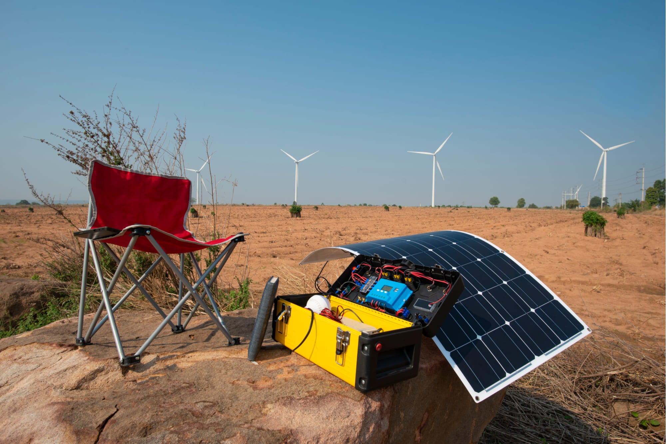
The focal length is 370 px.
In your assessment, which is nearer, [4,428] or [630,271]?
[4,428]

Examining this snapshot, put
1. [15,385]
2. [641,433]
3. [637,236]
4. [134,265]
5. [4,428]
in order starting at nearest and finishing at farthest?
1. [4,428]
2. [15,385]
3. [641,433]
4. [134,265]
5. [637,236]

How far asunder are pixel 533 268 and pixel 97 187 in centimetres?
1037

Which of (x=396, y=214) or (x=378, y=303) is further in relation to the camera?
(x=396, y=214)

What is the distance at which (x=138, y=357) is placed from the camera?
231 centimetres

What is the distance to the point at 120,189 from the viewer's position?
10.2 ft

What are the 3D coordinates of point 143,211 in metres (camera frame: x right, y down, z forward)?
(-1.63, -0.09, 3.22)

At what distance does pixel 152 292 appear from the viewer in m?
4.57

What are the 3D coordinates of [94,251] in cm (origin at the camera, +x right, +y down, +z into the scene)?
(-173, 22, 271)

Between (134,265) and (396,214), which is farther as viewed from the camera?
(396,214)

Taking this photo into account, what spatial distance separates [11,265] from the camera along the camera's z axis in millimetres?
8219

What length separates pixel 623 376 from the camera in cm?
408

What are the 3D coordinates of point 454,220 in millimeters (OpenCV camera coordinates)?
(9211, -152, 28438)

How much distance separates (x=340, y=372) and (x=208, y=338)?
53.7 inches

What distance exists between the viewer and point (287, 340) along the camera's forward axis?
250cm

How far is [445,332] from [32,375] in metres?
2.53

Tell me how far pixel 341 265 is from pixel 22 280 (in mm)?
4715

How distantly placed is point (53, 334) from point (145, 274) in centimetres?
80

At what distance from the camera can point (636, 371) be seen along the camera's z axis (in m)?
4.11

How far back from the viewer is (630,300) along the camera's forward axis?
7488 millimetres

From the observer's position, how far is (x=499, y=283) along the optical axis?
10.7 ft

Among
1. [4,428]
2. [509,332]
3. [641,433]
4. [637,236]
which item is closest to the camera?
[4,428]

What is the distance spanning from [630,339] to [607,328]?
13.4 inches
